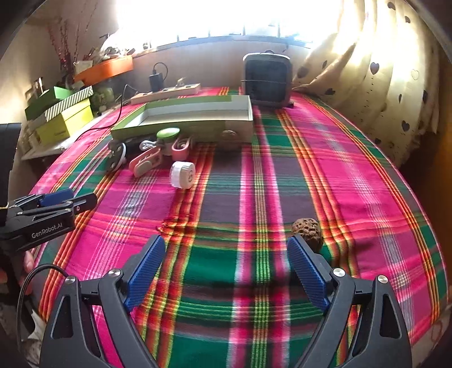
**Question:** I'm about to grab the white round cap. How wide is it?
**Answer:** 2.7 centimeters.

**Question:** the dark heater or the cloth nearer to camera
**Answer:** The cloth.

